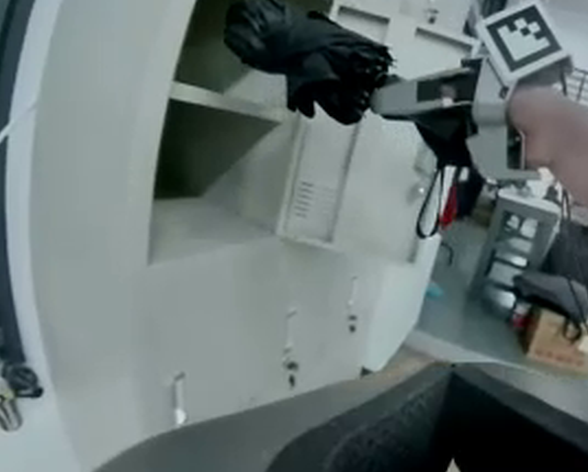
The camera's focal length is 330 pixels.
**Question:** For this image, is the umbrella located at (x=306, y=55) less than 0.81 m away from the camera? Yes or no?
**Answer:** yes

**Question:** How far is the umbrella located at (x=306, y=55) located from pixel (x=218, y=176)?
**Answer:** roughly 0.409 m

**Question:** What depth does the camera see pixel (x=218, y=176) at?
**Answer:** roughly 0.704 m

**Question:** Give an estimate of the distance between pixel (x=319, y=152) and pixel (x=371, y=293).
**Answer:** roughly 0.660 m

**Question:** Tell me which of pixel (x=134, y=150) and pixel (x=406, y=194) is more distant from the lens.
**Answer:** pixel (x=406, y=194)

